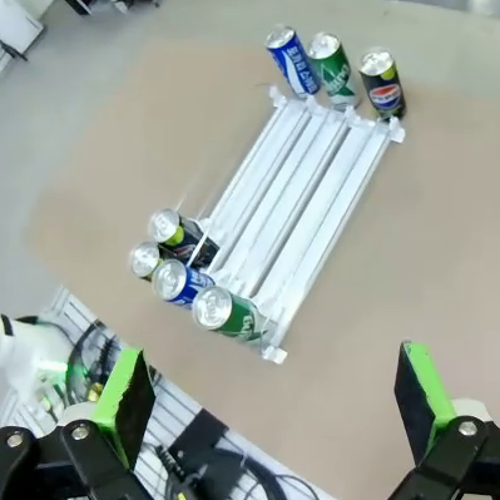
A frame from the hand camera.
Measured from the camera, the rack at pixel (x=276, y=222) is 26.8 inches away.
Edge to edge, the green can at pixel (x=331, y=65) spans 1.8 inches.
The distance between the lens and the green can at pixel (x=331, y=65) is 24.8 inches.
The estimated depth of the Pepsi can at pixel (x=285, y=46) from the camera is 26.1 inches.
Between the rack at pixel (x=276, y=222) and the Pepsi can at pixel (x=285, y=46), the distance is 10.5 inches.
